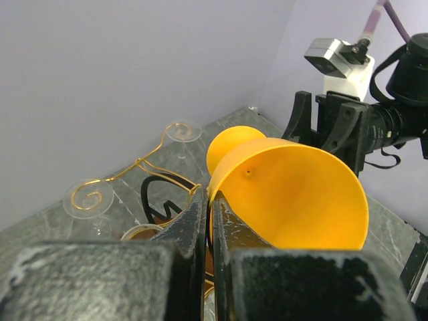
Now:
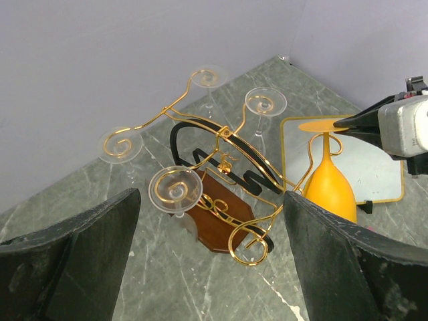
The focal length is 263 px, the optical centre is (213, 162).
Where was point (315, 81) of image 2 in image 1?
[281, 131]
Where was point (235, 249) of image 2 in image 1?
hidden
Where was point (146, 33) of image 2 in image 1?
[123, 82]
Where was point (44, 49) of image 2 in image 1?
[16, 94]
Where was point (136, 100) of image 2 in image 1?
[107, 144]
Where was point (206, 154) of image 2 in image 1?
[178, 209]
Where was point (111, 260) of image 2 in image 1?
on the gripper
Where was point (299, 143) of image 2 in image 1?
hidden
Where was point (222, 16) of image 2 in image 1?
[197, 70]
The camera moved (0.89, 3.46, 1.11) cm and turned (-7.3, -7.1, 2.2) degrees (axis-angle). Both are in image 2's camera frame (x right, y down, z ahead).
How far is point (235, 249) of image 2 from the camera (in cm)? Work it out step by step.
In image 1: hidden, so can't triangulate
Depth ≈ 57.1 cm
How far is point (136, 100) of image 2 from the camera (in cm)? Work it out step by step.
In image 1: (107, 144)
Lens distortion: small
Without the rotation = (107, 144) rotated by (7.3, 7.1, -2.2) degrees = (141, 115)
Shift in y = 115 − 100 = 15 px
Pixels from centre = 115 − 162 = -47 px
Depth = (focal length × move down − pixels from centre × move ahead) / shift = (263 × 3.46 − (-47) × 1.11) / 15 = (909.98 − (-52.17)) / 15 = 962.15 / 15 = 64.1 cm
